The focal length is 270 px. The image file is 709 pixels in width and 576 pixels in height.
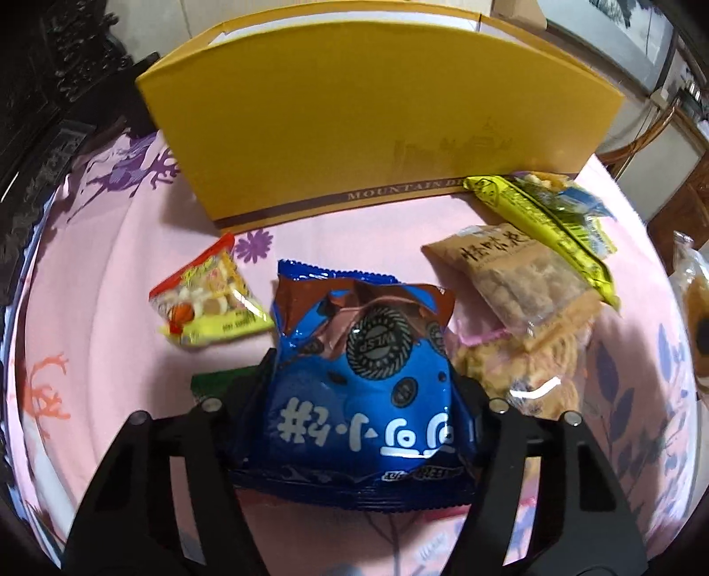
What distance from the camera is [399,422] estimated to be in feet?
0.26

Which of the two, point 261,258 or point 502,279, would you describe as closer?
point 502,279

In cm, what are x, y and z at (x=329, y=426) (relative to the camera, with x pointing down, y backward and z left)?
(4.7, -7.9, 0.8)

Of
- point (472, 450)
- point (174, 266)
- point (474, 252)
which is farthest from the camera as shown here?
point (174, 266)

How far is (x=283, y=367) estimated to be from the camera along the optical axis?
0.10m

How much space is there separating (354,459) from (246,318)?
0.08m

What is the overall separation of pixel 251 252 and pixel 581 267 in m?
0.20

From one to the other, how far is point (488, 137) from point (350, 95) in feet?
0.30

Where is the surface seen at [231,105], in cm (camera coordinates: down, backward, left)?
(-7.6, -9.1, 5.3)

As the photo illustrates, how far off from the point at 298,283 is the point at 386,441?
0.08 metres

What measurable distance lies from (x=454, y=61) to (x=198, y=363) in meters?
0.20

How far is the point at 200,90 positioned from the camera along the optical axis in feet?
0.26

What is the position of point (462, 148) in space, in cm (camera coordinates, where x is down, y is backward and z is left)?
(-8.1, -14.2, -6.6)

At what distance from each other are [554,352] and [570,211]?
108 millimetres

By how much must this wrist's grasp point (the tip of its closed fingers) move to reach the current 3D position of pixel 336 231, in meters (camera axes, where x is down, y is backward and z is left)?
(-0.066, -0.038, 0.010)

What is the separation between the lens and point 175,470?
0.10m

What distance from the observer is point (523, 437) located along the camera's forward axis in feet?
0.19

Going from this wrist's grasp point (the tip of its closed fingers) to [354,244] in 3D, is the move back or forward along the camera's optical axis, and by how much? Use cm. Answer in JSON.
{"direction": "forward", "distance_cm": 3.3}

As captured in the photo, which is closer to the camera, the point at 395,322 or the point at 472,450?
the point at 472,450

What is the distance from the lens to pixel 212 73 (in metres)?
0.07

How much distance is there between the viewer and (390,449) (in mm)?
73

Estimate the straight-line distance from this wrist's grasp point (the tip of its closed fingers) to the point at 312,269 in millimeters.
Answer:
45

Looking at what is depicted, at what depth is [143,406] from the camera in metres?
0.11

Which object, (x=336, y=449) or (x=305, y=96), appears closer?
(x=336, y=449)

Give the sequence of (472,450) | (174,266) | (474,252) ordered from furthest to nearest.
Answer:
(174,266) > (474,252) > (472,450)

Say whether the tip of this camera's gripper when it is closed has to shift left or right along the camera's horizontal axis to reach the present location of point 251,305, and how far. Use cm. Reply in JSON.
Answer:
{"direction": "left", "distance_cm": 5.0}

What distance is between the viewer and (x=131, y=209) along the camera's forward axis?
0.18 meters
